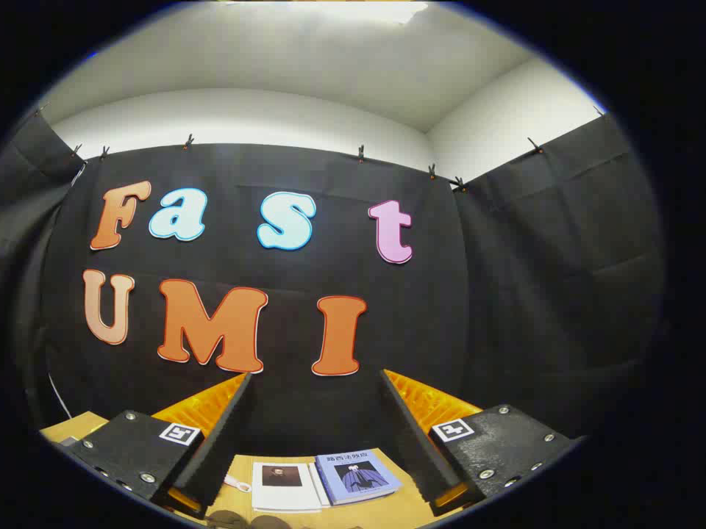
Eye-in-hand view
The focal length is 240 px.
1. Compared with pixel <237, 124>, is pixel <475, 366> farther from the camera? Return a boolean.
false
2. What's the depth to pixel <443, 123> (centimeters)? Round it.
around 191 centimetres
3. Need depth of pixel <213, 252> from the camera. (in centimeters) Round it.
around 72 centimetres
4. Quick one: depth of pixel <418, 209> (centimeters)? Round it.
around 106 centimetres
5. Is pixel <409, 119> at less than 300 centimetres from the camera? Return a boolean.
true
